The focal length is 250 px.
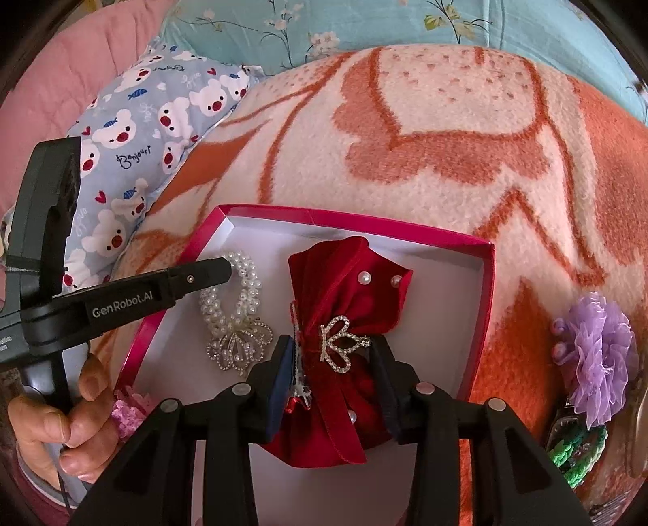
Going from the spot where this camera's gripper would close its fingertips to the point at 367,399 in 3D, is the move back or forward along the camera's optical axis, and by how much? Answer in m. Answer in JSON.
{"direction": "back", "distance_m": 0.022}

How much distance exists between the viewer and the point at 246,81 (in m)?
0.343

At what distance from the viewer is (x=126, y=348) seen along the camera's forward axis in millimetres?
185

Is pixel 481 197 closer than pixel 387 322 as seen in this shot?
No

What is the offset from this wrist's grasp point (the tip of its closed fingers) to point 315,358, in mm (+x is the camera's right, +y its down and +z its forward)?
(-7, 2, -13)

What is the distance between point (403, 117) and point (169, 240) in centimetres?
28.9

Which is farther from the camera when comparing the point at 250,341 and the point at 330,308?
the point at 250,341

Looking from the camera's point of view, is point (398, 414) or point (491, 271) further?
point (491, 271)

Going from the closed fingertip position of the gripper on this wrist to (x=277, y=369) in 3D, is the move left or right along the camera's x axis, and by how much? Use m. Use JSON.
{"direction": "left", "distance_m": 0.021}

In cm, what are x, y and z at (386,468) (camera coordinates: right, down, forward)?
(2.8, 9.3, 9.4)

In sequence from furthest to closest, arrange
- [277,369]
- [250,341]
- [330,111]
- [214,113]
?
[214,113] → [330,111] → [250,341] → [277,369]

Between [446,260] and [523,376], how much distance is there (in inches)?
3.21

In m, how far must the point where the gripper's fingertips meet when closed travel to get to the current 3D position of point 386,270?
0.051

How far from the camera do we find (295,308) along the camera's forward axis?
5.24 inches

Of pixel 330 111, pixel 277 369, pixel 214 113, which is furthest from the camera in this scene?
pixel 214 113

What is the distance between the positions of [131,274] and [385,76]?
0.401 metres

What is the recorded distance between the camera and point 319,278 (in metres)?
0.127

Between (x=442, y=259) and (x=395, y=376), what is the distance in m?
0.074

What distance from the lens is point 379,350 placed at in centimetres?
10.6

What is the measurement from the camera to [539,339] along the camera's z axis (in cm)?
10.4

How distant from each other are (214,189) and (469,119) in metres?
0.291

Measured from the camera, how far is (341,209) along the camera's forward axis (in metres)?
0.186

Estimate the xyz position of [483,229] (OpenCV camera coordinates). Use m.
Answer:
(0.104, -0.033, 0.143)

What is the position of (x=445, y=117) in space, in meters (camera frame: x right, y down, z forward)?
(0.113, -0.157, 0.188)

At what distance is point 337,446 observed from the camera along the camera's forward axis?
0.091 metres

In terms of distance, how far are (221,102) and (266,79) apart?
3.51 inches

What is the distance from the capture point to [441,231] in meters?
0.120
